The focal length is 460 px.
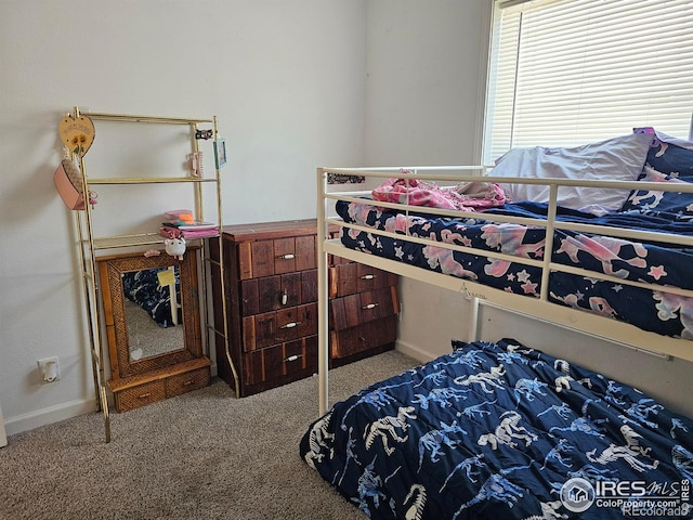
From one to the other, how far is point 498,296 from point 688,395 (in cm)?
120

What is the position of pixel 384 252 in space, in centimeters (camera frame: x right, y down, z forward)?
(15, -3, 175)

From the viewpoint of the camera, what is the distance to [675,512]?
1.33 metres

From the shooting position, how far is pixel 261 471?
6.35ft

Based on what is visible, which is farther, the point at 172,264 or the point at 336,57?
the point at 336,57

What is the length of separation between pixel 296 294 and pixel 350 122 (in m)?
1.32

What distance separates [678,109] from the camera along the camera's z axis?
6.18 feet

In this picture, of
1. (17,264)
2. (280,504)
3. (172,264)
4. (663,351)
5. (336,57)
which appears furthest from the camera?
(336,57)

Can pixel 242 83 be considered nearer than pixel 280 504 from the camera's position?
No

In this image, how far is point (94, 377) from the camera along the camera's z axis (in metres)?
2.40

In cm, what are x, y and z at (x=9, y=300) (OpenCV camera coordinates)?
(-159, 19, 215)

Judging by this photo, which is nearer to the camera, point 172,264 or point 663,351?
point 663,351

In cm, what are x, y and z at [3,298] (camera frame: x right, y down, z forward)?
(-161, 18, 214)

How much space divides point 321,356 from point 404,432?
62 centimetres

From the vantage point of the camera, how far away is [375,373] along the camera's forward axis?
112 inches

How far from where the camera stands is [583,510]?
130 cm

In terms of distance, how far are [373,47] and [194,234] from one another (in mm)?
1820

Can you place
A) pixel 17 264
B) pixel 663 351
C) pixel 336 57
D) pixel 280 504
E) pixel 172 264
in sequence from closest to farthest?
pixel 663 351 < pixel 280 504 < pixel 17 264 < pixel 172 264 < pixel 336 57

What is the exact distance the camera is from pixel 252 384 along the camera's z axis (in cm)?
257

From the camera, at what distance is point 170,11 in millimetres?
2361

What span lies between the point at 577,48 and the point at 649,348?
1.68 meters

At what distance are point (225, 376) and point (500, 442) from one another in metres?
1.67

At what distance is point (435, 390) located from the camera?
192cm
